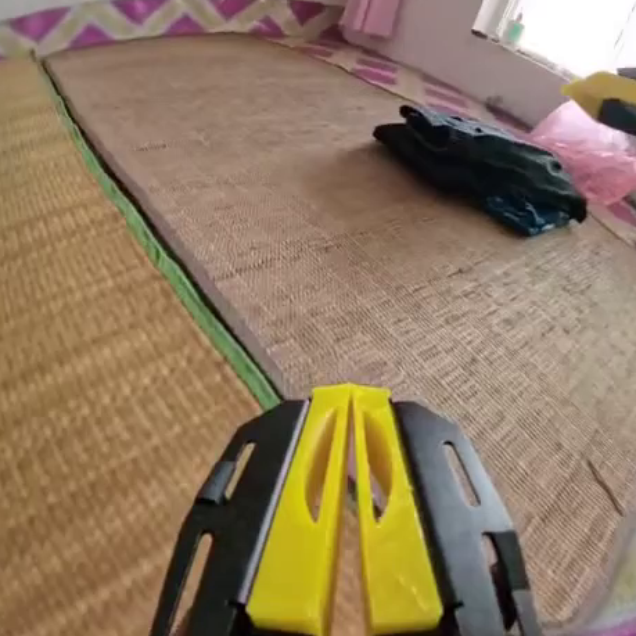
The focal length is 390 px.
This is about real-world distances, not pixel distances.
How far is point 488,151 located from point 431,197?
0.426 feet

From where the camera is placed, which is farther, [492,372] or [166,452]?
[492,372]

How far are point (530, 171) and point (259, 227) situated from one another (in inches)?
19.17

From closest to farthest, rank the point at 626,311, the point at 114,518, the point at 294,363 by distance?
1. the point at 114,518
2. the point at 294,363
3. the point at 626,311

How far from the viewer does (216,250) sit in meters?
0.400

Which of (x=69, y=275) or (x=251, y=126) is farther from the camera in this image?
(x=251, y=126)

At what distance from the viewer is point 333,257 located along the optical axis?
43.2 centimetres

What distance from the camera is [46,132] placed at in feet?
1.837

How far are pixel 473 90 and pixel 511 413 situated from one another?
62.77 inches

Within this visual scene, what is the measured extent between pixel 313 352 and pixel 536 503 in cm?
23.0

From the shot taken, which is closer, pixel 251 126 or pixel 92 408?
pixel 92 408

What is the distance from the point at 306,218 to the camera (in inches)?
18.79

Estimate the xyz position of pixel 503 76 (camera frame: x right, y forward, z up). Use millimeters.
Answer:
(715, 1332, 1007)

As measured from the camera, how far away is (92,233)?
0.381m

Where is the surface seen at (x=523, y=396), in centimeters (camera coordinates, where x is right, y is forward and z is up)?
(20.4, 35.0, -7.4)

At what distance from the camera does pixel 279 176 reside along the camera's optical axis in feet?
1.786

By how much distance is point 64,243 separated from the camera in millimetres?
363

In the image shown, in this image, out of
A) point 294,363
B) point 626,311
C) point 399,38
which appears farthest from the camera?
point 399,38

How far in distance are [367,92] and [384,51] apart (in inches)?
34.92

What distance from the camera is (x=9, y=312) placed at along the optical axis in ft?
0.951

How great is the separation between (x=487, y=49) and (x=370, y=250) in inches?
58.92

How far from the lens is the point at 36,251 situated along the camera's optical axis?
1.144 ft

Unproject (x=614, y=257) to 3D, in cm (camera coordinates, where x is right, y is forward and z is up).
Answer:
(60.6, 66.8, 15.0)
